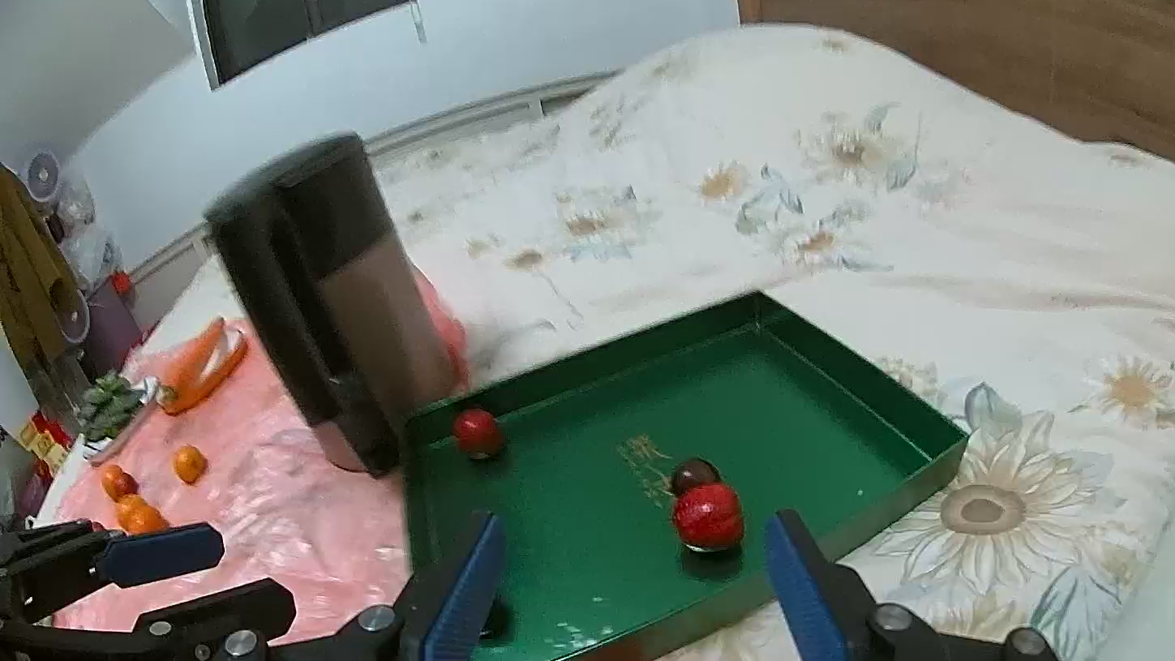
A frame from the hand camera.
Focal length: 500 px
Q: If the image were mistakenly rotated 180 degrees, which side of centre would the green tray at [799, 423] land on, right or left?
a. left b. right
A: a
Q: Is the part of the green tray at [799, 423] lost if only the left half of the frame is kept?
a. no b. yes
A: b
